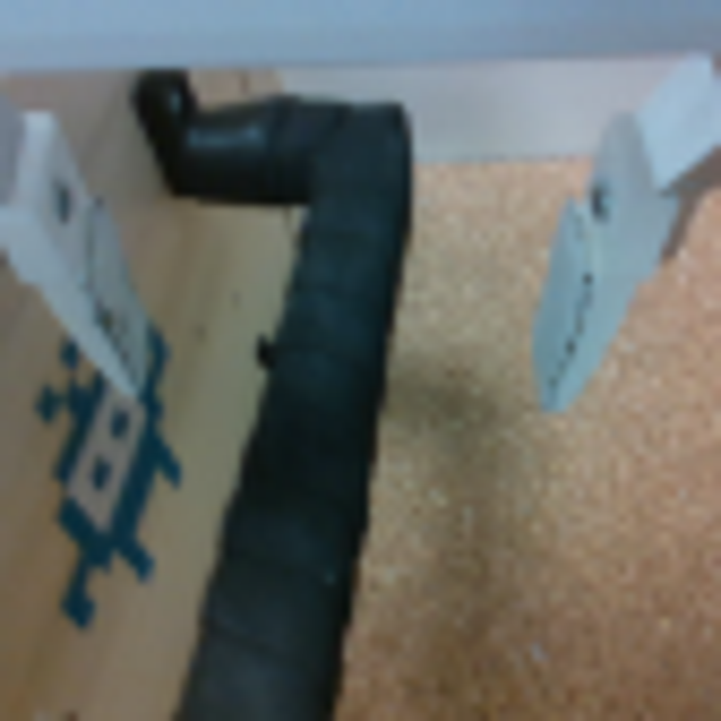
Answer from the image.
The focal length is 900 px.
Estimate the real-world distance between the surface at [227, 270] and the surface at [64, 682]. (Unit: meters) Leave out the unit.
0.151
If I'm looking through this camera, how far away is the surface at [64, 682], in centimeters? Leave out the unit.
22.1
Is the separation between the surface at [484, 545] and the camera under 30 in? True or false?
true
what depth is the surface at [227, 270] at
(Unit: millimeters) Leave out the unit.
321
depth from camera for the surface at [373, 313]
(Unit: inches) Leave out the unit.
8.4
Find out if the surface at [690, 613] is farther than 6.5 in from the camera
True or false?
true
